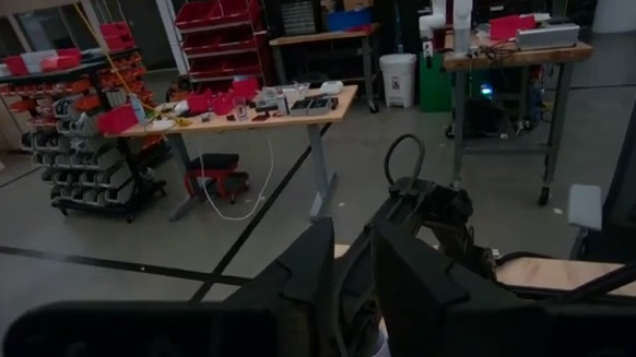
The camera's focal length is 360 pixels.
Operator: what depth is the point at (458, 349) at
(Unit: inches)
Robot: Approximately 2.1 in.
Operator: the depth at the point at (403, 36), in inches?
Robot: 200.2 in, roughly.
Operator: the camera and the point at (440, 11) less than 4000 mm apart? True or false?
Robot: true
